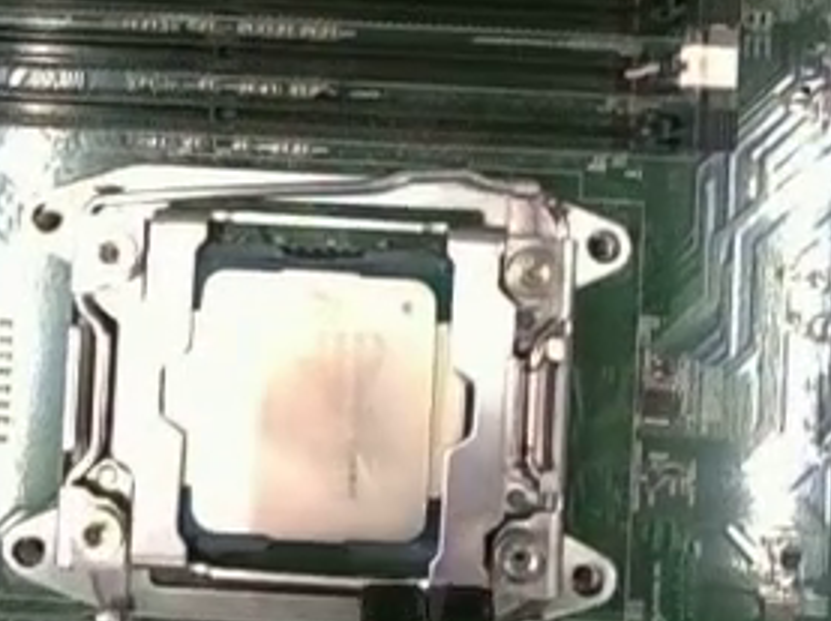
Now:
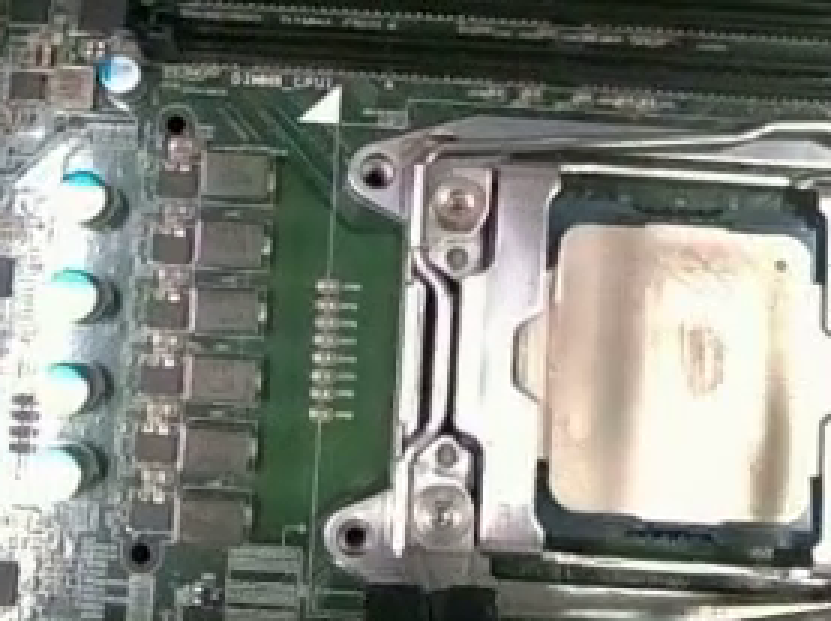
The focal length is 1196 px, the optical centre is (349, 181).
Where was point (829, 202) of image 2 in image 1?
[458, 247]
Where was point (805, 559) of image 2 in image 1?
[423, 571]
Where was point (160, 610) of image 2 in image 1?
out of view
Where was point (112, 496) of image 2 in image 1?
out of view
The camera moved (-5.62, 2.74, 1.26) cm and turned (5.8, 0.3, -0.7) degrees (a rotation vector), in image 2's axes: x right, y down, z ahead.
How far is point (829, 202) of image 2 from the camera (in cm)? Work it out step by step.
In image 1: (458, 247)
Lens distortion: small
With the camera's turn undone = (458, 247) rotated by (-5.8, -0.3, 0.7) degrees = (451, 371)
Disparity in x = 451 - 829 = -378 px
Pixels from centre = 451 - 349 = 102 px
Depth = (focal length * move right - pixels from centre * move ahead) / disparity = (1196 * (-5.62) - 102 * 1.26) / (-378) = (-6721.52 - 128.52) / (-378) = -6850.04 / (-378) = 18.1 cm
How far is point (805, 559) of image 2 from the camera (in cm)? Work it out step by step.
In image 1: (423, 571)
Lens distortion: small
With the camera's turn undone = (423, 571) rotated by (-5.8, -0.3, 0.7) degrees = (414, 711)
Disparity in x = 414 - 805 = -391 px
Pixels from centre = 414 - 349 = 65 px
Depth = (focal length * move right - pixels from centre * move ahead) / disparity = (1196 * (-5.62) - 65 * 1.26) / (-391) = (-6721.52 - 81.9) / (-391) = -6803.42 / (-391) = 17.4 cm
